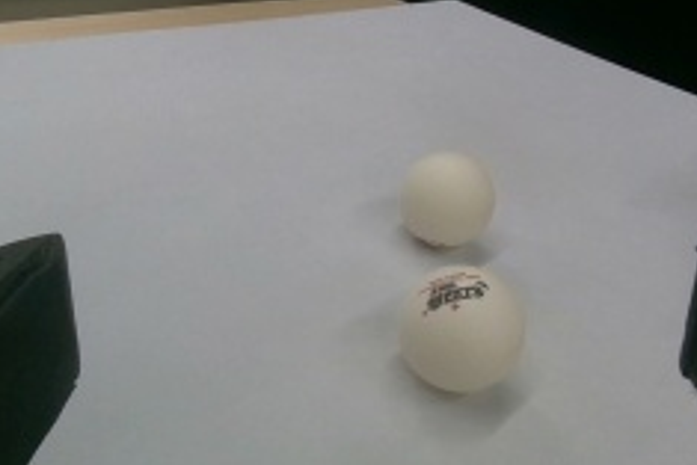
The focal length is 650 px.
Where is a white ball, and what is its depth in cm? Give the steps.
Pixel: (461, 312)
Edge pixels: (462, 268), (462, 392)
Size in pixels = 392 − 268 = 124 px
Real size ≈ 3.8 cm
Depth = focal length × real size / size in pixels = 650 × 3.8 / 124 = 19.9 cm
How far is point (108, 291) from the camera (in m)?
0.23
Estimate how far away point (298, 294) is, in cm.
24.1
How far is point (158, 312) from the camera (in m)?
0.22
